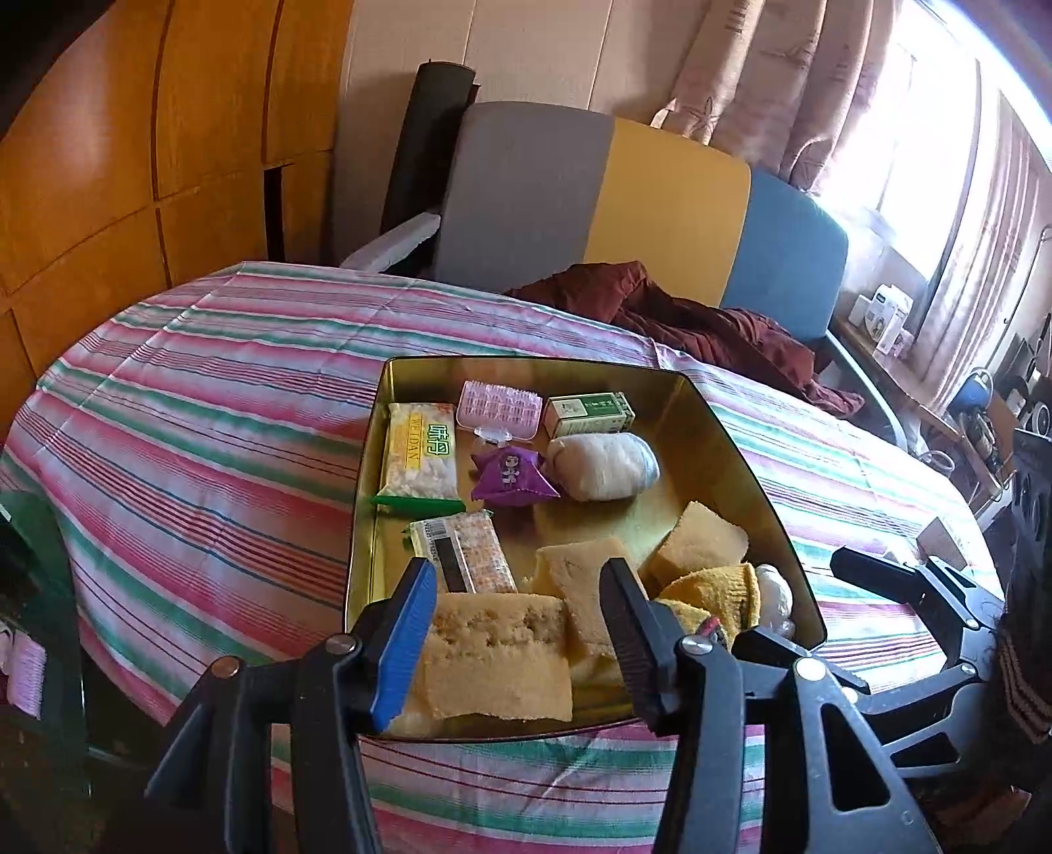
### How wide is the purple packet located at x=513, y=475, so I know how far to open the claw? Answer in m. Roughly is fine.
Somewhere near 0.05 metres.

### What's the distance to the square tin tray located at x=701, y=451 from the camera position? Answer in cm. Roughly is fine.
The camera is 33 centimetres from the square tin tray located at x=701, y=451.

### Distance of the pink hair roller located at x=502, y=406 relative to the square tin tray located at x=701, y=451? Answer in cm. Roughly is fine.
I'd say 18 centimetres.

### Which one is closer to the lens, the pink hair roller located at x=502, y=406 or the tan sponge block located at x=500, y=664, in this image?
The tan sponge block is nearer.

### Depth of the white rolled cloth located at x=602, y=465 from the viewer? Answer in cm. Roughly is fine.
Maybe 28 centimetres.

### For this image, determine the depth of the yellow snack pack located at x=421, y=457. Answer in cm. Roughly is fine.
About 28 centimetres from the camera.

